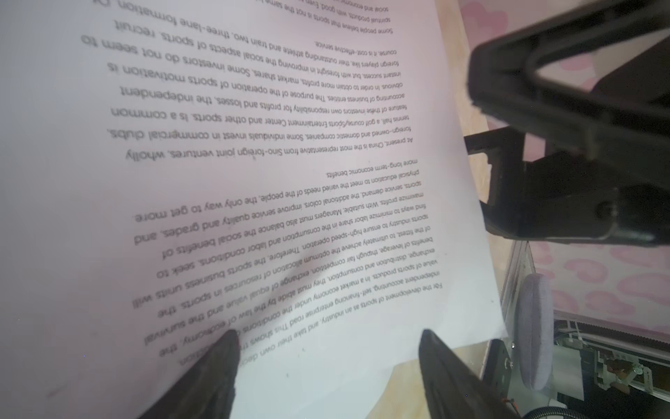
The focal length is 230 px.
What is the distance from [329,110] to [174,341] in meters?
0.119

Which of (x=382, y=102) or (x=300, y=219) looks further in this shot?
(x=382, y=102)

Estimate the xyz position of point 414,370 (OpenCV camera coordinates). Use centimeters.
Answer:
(7.0, 12.2, 18.9)

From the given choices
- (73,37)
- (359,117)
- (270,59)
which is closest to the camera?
(73,37)

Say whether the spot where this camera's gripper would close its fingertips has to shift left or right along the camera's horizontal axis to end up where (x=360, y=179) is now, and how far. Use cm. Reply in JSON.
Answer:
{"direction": "right", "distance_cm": 2.0}

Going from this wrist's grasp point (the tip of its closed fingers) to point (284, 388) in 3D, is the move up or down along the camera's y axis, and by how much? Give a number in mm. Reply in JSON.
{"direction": "down", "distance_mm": 30}

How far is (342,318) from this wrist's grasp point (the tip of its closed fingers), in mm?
39

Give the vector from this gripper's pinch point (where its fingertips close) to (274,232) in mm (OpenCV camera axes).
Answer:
(-24, -40, 15)

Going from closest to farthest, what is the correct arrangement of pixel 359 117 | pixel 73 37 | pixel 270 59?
pixel 73 37 < pixel 270 59 < pixel 359 117

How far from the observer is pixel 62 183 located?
0.068 meters

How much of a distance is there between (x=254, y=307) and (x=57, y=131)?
8.5cm

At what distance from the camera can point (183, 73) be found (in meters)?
0.087

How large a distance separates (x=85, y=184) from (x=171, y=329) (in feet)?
0.172

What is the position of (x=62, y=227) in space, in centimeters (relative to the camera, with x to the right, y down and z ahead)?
(-7.7, 0.5, 6.8)

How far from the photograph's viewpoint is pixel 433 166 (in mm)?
158

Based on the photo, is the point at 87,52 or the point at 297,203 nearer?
the point at 87,52

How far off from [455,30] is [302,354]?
0.295m

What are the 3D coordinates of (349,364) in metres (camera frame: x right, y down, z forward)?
(0.013, 0.083, 0.134)

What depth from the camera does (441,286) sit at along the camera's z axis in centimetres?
15.4

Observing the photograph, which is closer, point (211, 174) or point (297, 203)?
point (211, 174)

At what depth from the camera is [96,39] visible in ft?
0.238

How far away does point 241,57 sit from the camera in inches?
3.97

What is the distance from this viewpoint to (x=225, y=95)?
0.096 meters

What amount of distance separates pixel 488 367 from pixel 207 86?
15.26 inches

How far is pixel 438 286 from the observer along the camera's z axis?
0.504 feet

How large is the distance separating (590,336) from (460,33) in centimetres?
60.2

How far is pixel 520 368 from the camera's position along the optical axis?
14.00 inches
